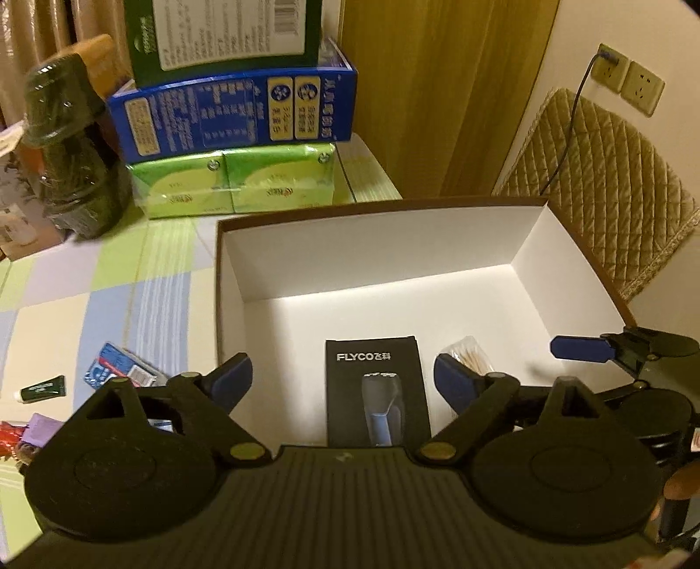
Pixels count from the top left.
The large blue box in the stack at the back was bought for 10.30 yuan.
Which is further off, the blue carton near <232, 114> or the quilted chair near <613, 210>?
The quilted chair
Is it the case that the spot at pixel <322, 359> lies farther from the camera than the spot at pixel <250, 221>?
Yes
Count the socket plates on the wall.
There are two socket plates on the wall.
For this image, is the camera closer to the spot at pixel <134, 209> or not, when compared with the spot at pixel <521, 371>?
No
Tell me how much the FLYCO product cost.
I can't tell what it cost from the photo.
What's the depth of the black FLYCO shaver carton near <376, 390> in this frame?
Roughly 0.239 m
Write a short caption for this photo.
Gripper above an open box on a cluttered table
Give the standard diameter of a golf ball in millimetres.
About 43 mm
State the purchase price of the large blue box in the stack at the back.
It was bought for 10.30 yuan.
